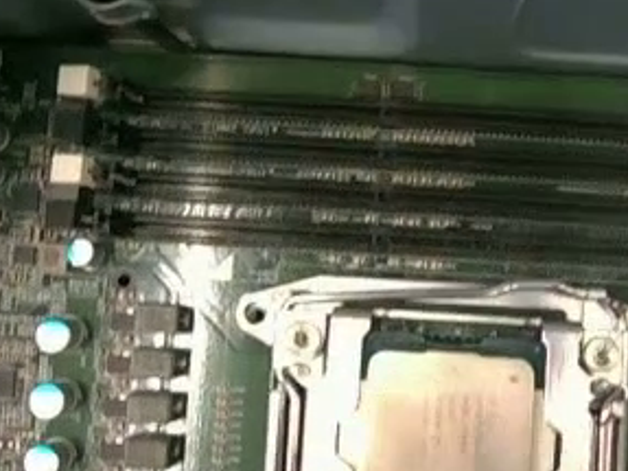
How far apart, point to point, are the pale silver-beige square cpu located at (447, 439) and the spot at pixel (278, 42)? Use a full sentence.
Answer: The Euclidean distance from the pale silver-beige square cpu located at (447, 439) to the spot at pixel (278, 42) measures 10.2 cm.
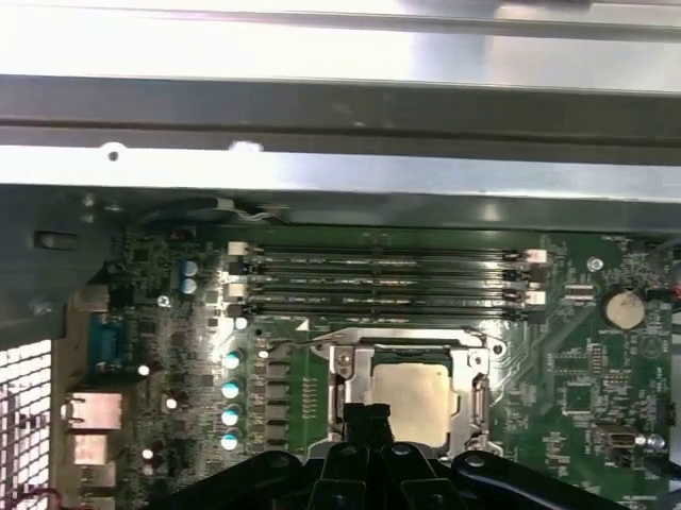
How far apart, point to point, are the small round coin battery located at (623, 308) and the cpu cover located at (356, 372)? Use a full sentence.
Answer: The Euclidean distance from the small round coin battery located at (623, 308) to the cpu cover located at (356, 372) measures 14.3 cm.
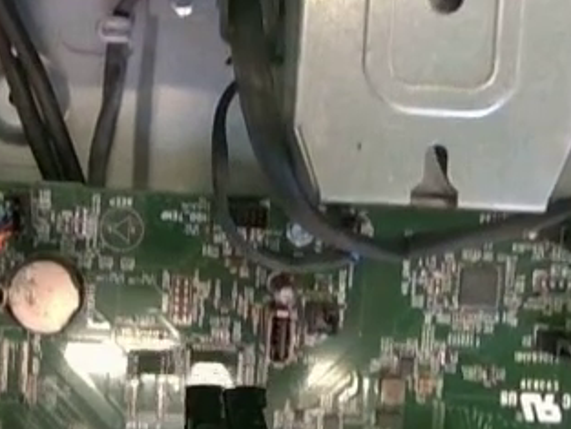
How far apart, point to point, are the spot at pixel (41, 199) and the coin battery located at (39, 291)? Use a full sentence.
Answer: The Euclidean distance from the spot at pixel (41, 199) to the coin battery located at (39, 291) measures 2.5 cm.
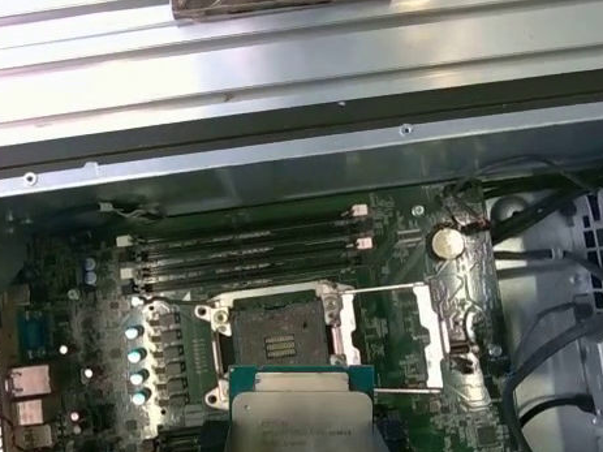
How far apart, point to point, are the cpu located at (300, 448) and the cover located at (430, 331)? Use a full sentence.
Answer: The Euclidean distance from the cpu located at (300, 448) to the cover located at (430, 331) measures 19.0 cm.
